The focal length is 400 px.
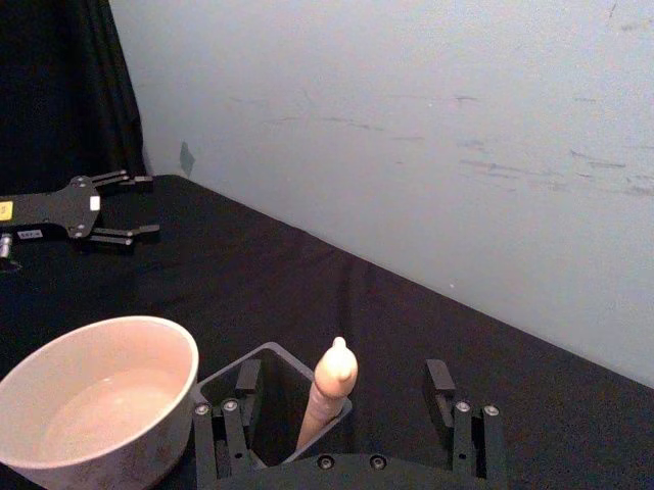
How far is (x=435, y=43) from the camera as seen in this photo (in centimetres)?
38.3

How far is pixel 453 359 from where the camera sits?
1.235ft

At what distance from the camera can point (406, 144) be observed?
44.7 cm

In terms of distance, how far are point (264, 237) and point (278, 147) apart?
139 millimetres

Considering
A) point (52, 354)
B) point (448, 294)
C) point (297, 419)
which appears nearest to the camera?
point (297, 419)

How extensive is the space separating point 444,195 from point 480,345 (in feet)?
0.52

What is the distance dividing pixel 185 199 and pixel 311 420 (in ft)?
2.15

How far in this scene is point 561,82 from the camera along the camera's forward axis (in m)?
0.32

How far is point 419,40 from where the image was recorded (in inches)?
15.49

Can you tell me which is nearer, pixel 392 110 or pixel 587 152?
pixel 587 152

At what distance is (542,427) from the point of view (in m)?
0.31

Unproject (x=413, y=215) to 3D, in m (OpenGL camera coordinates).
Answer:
(0.104, 0.035, -0.474)

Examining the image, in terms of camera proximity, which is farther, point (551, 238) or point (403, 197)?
point (403, 197)

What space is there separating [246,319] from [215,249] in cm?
17.8

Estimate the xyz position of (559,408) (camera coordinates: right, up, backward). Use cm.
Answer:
(19.2, -13.4, -32.6)

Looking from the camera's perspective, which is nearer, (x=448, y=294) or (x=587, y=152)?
(x=587, y=152)

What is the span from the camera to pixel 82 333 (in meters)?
0.32

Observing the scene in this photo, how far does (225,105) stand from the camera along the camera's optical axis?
0.68m

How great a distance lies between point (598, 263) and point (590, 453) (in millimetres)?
154

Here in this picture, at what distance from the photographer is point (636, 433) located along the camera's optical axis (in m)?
0.30

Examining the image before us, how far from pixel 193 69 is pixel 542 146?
0.60 m

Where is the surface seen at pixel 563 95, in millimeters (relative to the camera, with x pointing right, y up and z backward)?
(193, 122, -323)

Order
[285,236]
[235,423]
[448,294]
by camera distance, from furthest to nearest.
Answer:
[285,236], [448,294], [235,423]
